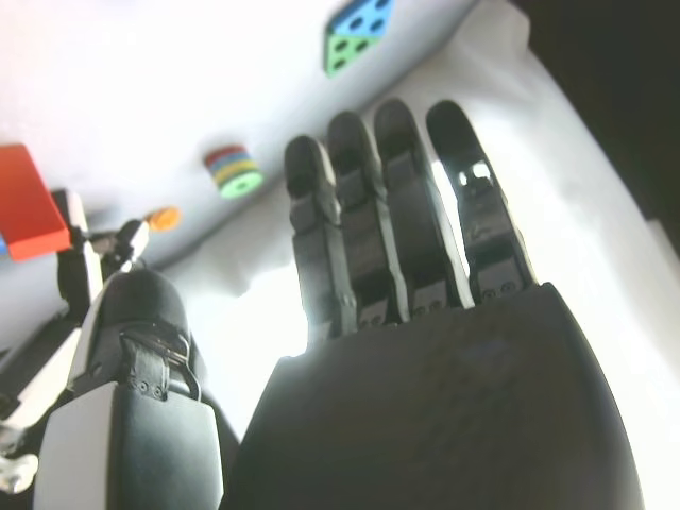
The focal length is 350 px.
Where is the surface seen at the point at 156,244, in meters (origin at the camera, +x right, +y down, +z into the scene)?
(-0.277, -0.035, 0.469)

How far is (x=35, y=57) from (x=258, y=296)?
0.392 metres

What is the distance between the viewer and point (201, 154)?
0.317 metres

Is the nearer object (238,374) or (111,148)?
(111,148)

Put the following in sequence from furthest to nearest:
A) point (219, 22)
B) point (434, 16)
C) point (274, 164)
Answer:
1. point (274, 164)
2. point (434, 16)
3. point (219, 22)

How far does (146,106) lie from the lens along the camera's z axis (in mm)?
225

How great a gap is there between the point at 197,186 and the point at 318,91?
16.3cm

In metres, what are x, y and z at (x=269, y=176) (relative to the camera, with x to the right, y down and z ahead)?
(-0.123, -0.123, 0.456)

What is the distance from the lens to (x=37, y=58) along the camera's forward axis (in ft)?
0.517

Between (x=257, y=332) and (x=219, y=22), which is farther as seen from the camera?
(x=257, y=332)

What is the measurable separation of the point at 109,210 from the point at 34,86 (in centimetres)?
17.3

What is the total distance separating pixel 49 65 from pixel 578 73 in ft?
1.354

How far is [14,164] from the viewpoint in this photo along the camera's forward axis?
0.631 feet

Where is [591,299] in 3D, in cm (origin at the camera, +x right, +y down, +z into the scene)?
(22.3, 2.7, 34.2)

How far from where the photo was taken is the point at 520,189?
34.8 cm

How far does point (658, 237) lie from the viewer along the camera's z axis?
0.340 meters

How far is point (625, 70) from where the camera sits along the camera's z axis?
1.067 feet

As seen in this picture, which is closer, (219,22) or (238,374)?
(219,22)

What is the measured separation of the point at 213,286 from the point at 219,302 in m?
0.027

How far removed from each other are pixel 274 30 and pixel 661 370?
0.438m

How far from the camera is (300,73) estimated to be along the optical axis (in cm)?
28.0

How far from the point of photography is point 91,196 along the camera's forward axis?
0.287 metres

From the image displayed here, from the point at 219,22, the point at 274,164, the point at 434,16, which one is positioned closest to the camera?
the point at 219,22
